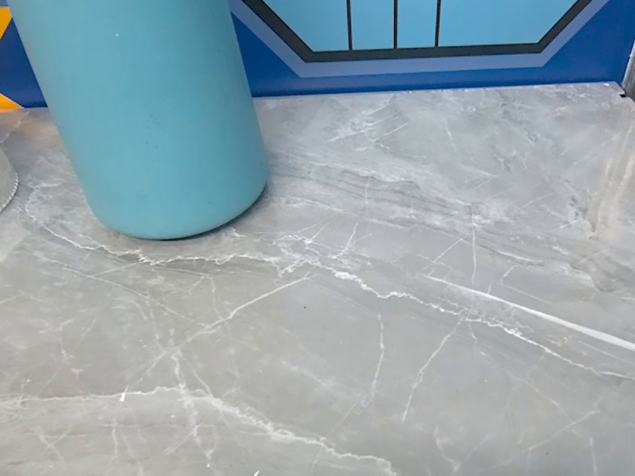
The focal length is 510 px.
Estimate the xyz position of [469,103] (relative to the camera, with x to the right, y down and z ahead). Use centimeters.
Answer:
(12.0, -9.7, 39.1)

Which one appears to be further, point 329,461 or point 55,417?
point 55,417

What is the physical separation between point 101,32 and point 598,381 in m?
0.25

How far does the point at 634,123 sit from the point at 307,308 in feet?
0.94

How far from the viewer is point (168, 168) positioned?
0.866 ft

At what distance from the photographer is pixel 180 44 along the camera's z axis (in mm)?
241

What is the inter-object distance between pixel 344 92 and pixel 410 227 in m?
0.20

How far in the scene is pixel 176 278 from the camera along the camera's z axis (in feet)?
0.90

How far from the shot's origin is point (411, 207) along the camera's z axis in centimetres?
30.2

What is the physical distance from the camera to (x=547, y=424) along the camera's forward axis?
18.9cm

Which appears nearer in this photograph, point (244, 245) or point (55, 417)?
point (55, 417)

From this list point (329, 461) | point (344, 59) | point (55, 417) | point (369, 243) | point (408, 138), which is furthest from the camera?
point (344, 59)

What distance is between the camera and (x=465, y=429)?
19.3 cm

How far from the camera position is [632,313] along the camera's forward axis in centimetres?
22.5

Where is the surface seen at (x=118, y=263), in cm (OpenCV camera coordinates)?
(-10.2, 1.4, 28.9)

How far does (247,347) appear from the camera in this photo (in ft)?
0.78

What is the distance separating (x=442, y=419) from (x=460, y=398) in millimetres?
12

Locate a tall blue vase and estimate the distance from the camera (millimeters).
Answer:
(135,52), 236 millimeters
